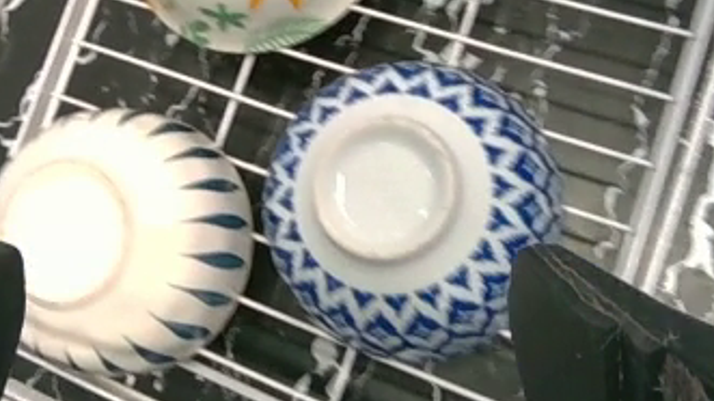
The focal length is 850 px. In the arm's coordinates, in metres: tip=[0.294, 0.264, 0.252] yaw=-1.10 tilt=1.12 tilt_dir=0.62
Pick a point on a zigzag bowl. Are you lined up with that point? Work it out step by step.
Zigzag bowl: pixel (408, 203)
Where the gripper would land if lowered vertically: (402, 301)
Offset right in the picture ≈ 0.005 m
Offset up in the picture ≈ 0.031 m
Picture right, in the arm's axes = (cos(yaw), sin(yaw)) = (cos(-1.10), sin(-1.10)) = (0.454, -0.891)
Picture up, in the arm's axes = (-sin(yaw), cos(yaw)) = (0.891, 0.454)
Move = offset right × picture right + offset up × picture up = 0.005 × (0.454, -0.891) + 0.031 × (0.891, 0.454) = (0.030, 0.010) m
New position = tip + move = (0.294, 0.264) + (0.030, 0.010) = (0.324, 0.274) m
Length of the move = √(0.030² + 0.010²) = 0.032 m
Lined up (within 0.02 m)? 0.032 ≥ 0.02, so no
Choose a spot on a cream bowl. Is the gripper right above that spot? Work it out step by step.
Cream bowl: pixel (117, 236)
Where the gripper would land if lowered vertically: (402, 301)
Offset right in the picture ≈ -0.103 m
Offset up in the picture ≈ 0.025 m
Picture right, in the arm's axes = (cos(yaw), sin(yaw)) = (cos(-1.10), sin(-1.10)) = (0.454, -0.891)
Picture up, in the arm's axes = (-sin(yaw), cos(yaw)) = (0.891, 0.454)
Move = offset right × picture right + offset up × picture up = -0.103 × (0.454, -0.891) + 0.025 × (0.891, 0.454) = (-0.024, 0.103) m
New position = tip + move = (0.294, 0.264) + (-0.024, 0.103) = (0.270, 0.367) m
Length of the move = √((-0.024)² + 0.103²) = 0.106 m
Lined up (within 0.02 m)? 0.106 ≥ 0.02, so no
